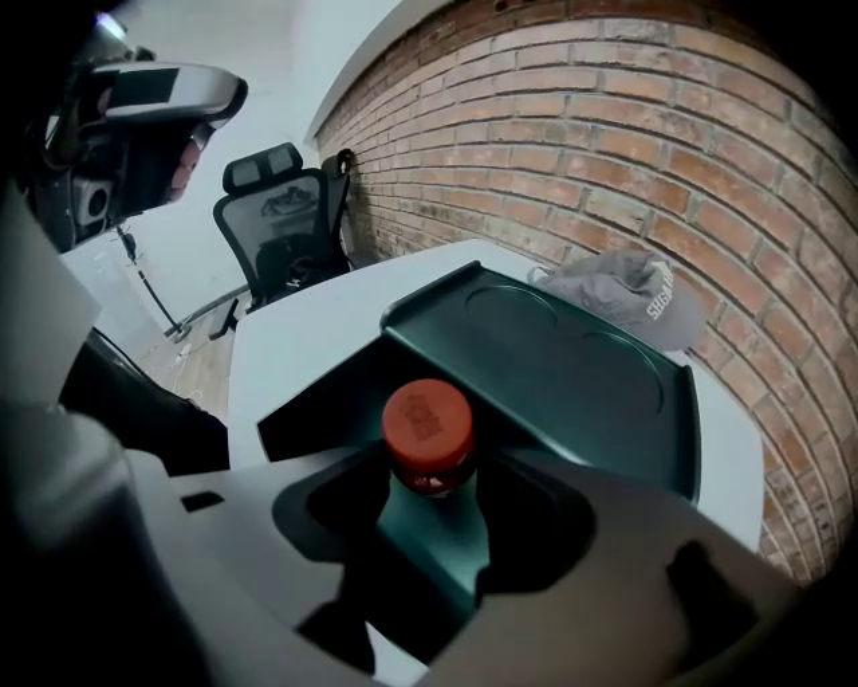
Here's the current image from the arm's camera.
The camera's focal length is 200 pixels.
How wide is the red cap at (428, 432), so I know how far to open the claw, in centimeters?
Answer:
3.9
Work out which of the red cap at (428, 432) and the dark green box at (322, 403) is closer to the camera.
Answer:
red cap
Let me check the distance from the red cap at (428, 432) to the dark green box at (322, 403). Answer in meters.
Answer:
0.108
